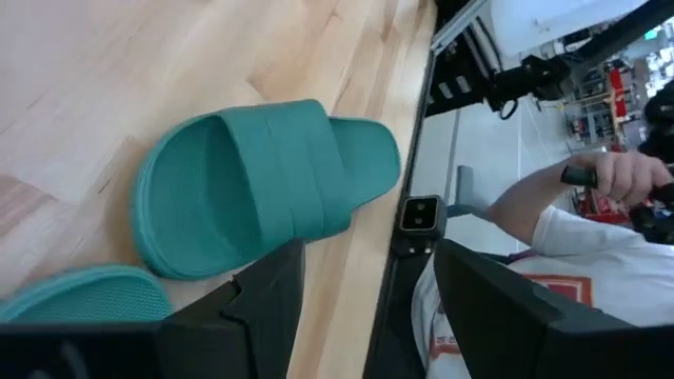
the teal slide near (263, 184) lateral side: left
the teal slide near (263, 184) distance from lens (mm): 206
